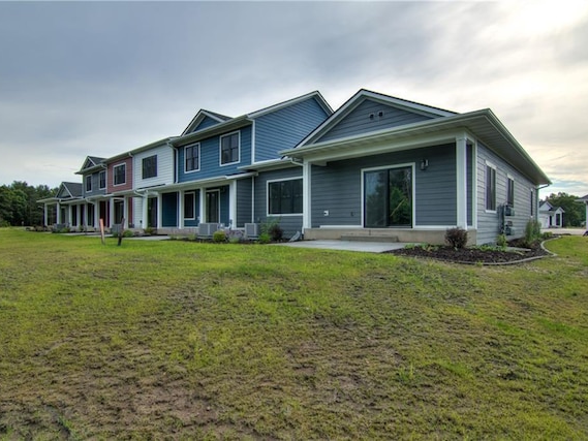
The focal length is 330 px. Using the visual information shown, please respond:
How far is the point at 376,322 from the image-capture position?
345 centimetres

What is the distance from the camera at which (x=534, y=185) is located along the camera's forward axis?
63.5ft

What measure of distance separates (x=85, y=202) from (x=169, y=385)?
31.5 meters

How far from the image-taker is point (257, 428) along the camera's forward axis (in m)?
2.04

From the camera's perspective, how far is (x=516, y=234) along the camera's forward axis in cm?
1431

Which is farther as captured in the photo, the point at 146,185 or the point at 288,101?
the point at 146,185

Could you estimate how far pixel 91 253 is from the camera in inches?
318

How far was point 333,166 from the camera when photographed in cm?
1214

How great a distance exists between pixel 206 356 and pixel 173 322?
0.82m

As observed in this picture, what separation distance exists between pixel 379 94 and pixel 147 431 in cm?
1104

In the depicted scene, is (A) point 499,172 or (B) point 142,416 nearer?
(B) point 142,416

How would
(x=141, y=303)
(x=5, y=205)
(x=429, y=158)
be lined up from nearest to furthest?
(x=141, y=303), (x=429, y=158), (x=5, y=205)

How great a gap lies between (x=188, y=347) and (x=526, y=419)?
2564 mm

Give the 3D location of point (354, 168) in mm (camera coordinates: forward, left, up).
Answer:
(11569, -2107, 1796)

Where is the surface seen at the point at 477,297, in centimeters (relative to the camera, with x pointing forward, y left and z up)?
(419, -228, -96)

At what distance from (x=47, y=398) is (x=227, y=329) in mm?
1488

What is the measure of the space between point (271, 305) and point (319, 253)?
3.47m

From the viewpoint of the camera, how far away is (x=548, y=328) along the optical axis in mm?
3396

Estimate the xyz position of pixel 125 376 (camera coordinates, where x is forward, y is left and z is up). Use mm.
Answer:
(2612, 1354, -1253)

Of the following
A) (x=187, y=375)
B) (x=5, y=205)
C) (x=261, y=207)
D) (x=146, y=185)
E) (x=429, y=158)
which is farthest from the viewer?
(x=5, y=205)

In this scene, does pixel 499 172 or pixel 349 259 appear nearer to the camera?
pixel 349 259

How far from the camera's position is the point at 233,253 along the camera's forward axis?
24.9 ft

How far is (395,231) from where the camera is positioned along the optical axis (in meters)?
10.1
